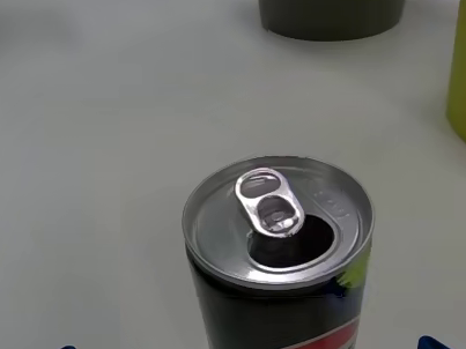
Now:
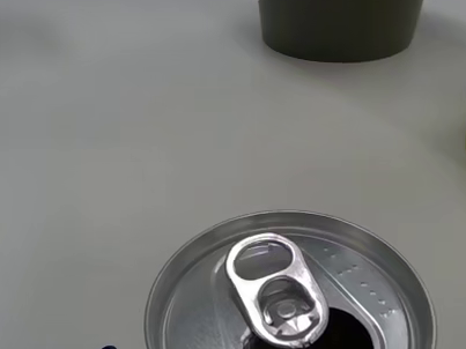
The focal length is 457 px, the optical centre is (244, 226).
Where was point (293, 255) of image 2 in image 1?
[280, 182]
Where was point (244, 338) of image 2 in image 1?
[249, 234]
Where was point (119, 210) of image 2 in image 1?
[141, 180]
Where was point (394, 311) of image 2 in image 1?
[349, 214]
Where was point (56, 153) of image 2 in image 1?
[80, 134]
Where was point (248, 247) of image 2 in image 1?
[249, 178]
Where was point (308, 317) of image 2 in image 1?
[291, 219]
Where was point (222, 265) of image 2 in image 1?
[232, 190]
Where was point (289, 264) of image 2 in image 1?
[278, 187]
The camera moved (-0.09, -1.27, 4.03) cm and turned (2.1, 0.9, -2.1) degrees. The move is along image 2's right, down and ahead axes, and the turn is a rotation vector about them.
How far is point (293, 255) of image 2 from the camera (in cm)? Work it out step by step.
In image 1: (280, 182)
Lens distortion: small
With the camera's turn undone = (280, 182) rotated by (-2.1, -0.9, 2.1) degrees = (274, 200)
Disparity in y = 200 - 255 = -55 px
Pixels from centre = 200 - 226 = -26 px
Depth = (focal length * move down - pixels from centre * move ahead) / disparity = (457 * (-1.27) - (-26) * 4.03) / (-55) = (-580.39 - (-104.78)) / (-55) = -475.61 / (-55) = 8.6 cm
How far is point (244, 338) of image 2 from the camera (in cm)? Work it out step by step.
In image 1: (249, 234)
Lens distortion: small
With the camera's turn undone = (249, 234) rotated by (-2.1, -0.9, 2.1) degrees = (241, 251)
Disparity in y = 251 - 338 = -87 px
Pixels from centre = 251 - 226 = 25 px
Depth = (focal length * move down - pixels from centre * move ahead) / disparity = (457 * (-1.27) - 25 * 4.03) / (-87) = (-580.39 - 100.75) / (-87) = -681.14 / (-87) = 7.8 cm
